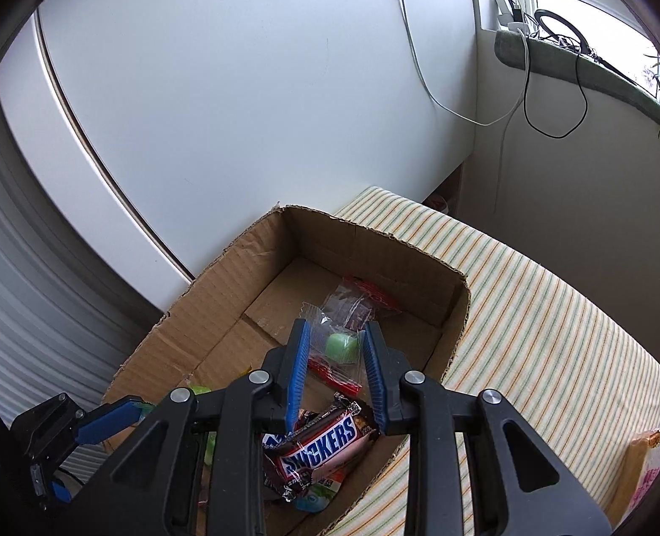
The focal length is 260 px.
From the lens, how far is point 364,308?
16.4 centimetres

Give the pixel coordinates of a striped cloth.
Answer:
(542, 311)

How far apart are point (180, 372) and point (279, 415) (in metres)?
0.17

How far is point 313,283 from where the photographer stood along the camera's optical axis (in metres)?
0.22

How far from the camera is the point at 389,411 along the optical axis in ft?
0.22

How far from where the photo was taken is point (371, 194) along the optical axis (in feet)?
0.95

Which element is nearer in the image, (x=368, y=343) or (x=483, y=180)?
(x=368, y=343)

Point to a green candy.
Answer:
[342, 348]

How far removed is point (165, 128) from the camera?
0.13m

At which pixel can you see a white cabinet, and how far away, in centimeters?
[247,122], 16.8 centimeters

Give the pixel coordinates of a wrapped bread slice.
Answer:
(651, 472)

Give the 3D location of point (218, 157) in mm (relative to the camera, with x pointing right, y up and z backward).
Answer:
(-83, 82, -168)

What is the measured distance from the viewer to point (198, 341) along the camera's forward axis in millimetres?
190

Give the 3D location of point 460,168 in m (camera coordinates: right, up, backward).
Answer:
(0.325, 0.247, -0.556)

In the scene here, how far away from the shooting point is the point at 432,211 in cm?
24.9

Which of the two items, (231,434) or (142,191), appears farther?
(142,191)

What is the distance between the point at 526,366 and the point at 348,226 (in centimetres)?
17.1

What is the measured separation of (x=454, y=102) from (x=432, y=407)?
47.2 centimetres

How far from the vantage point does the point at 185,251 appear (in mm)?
188

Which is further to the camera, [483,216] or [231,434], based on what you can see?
[483,216]

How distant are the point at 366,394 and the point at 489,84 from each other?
56.9 cm

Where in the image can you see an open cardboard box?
[373, 235]
